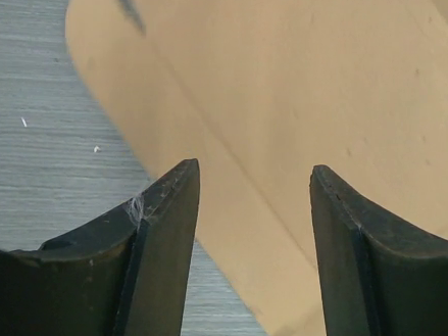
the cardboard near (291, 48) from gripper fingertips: 6.2 inches
